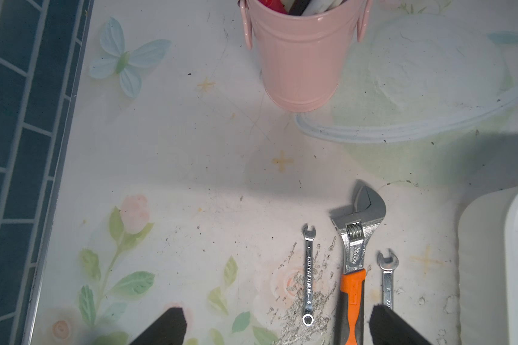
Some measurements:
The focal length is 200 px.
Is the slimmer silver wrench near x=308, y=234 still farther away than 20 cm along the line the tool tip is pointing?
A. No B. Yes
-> A
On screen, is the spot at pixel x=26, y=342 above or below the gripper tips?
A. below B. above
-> A
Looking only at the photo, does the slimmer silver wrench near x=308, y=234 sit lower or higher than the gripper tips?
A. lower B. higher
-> B
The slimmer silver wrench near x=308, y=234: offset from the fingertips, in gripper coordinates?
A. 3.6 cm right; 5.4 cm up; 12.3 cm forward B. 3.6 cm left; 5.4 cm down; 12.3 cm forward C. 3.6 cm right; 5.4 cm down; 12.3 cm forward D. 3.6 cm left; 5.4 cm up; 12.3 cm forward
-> C
